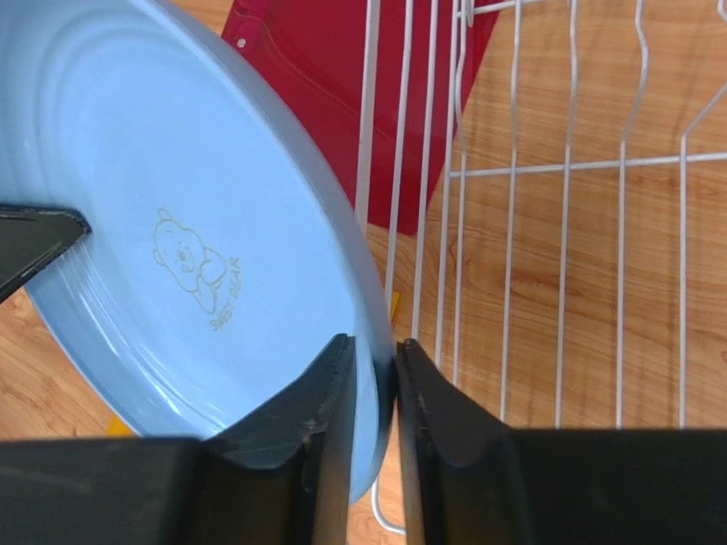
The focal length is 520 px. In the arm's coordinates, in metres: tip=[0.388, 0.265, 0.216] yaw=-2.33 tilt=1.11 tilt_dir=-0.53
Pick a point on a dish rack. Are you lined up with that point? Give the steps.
Dish rack: pixel (668, 161)
Where the gripper would land if lowered vertically: (509, 366)
Error right in the picture ≈ 0.098 m
Error up in the picture ≈ 0.114 m
Picture right, in the arm's axes = (cos(yaw), sin(yaw)) = (cos(-2.33), sin(-2.33)) = (-0.688, -0.725)
Picture up, in the arm's axes = (-sin(yaw), cos(yaw)) = (0.725, -0.688)
Move = error right * picture right + error up * picture up = 0.098 * (-0.688, -0.725) + 0.114 * (0.725, -0.688) = (0.015, -0.149) m
Goal = tip + move = (0.388, 0.265) + (0.015, -0.149) = (0.403, 0.116) m
Distance to move = sqrt(0.015^2 + (-0.149)^2) = 0.150 m
Lined up (within 0.02 m)? 0.150 >= 0.02, so no
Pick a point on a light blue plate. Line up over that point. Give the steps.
Light blue plate: pixel (129, 127)
Where the gripper would land if lowered vertically: (509, 366)
Error right in the picture ≈ -0.079 m
Error up in the picture ≈ 0.075 m
Picture right, in the arm's axes = (cos(yaw), sin(yaw)) = (cos(-2.33), sin(-2.33)) = (-0.688, -0.725)
Picture up, in the arm's axes = (-sin(yaw), cos(yaw)) = (0.725, -0.688)
Move = error right * picture right + error up * picture up = -0.079 * (-0.688, -0.725) + 0.075 * (0.725, -0.688) = (0.109, 0.006) m
Goal = tip + move = (0.388, 0.265) + (0.109, 0.006) = (0.497, 0.271) m
Distance to move = sqrt(0.109^2 + 0.006^2) = 0.109 m
Lined up before the move (within 0.02 m)? 0.109 >= 0.02, so no
